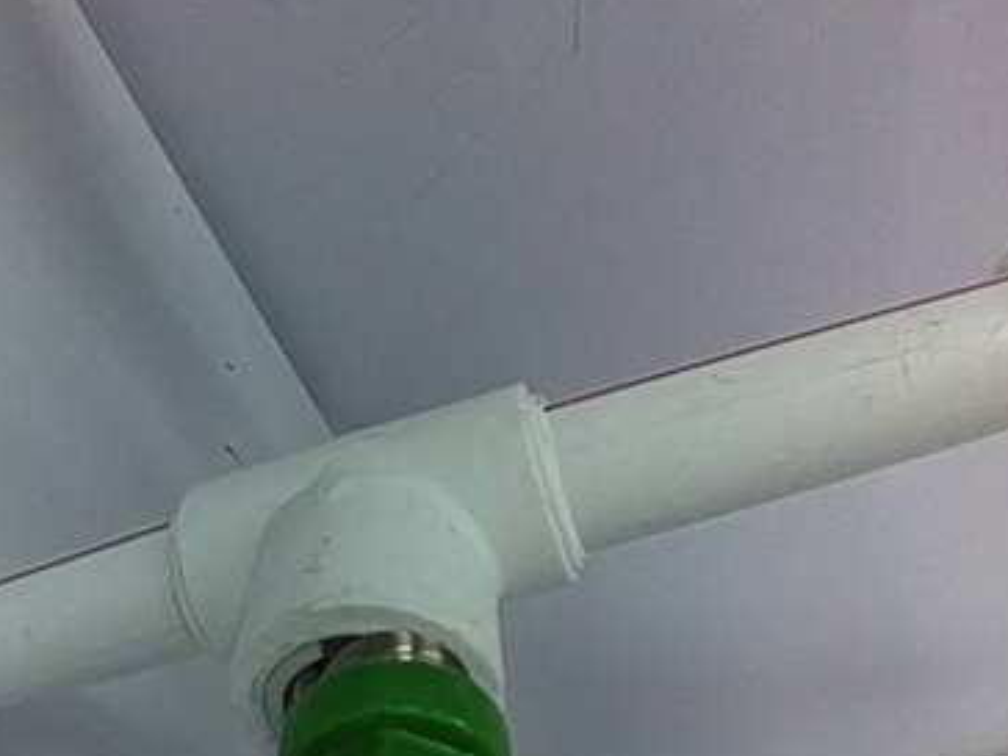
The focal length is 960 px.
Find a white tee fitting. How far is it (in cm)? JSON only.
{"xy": [408, 524], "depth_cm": 13.2}
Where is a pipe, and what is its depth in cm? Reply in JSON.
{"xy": [666, 452], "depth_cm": 14.1}
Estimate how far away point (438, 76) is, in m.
0.528
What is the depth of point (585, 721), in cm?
63.2
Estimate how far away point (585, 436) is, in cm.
14.5
